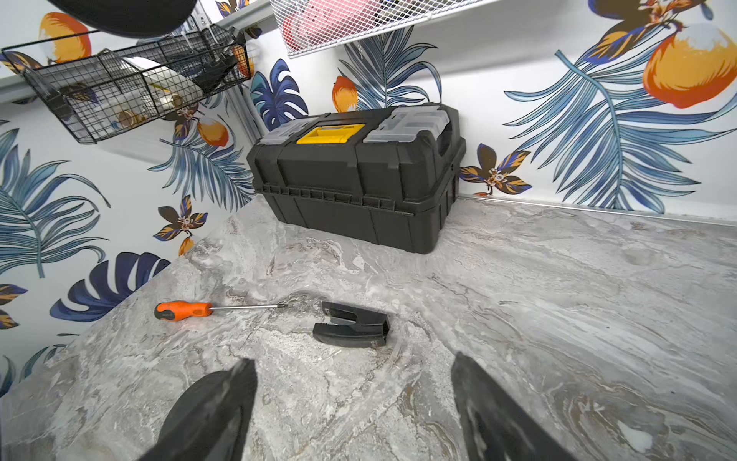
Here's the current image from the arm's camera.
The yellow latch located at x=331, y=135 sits 432mm from the gripper's fingertips.
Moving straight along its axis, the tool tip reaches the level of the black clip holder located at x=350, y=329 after 187mm.
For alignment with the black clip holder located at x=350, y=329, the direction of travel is left.
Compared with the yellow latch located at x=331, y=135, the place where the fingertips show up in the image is lower.
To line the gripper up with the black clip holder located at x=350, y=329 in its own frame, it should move 11mm left and 181mm down.
